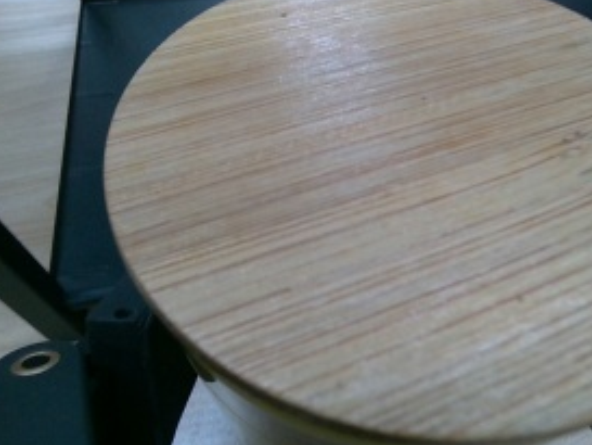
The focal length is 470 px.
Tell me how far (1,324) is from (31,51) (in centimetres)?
15.9

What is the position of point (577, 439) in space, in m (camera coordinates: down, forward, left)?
(0.064, 0.132, -0.083)

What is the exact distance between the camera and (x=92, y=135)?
19.7 cm

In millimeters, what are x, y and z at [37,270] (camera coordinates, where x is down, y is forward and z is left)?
(13, 131, 69)

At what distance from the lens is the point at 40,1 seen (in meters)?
0.28

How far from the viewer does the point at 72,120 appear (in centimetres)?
20.4

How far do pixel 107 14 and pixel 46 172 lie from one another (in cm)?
10.3

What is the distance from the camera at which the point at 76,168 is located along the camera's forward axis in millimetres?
186

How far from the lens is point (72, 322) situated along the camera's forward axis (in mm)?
147

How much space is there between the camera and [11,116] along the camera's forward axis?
8.75 inches

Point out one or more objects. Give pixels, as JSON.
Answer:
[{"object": "bamboo lid", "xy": [419, 198]}]

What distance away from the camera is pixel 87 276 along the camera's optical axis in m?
0.15

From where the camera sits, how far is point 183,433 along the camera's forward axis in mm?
137

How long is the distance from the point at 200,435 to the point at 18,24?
0.25 m
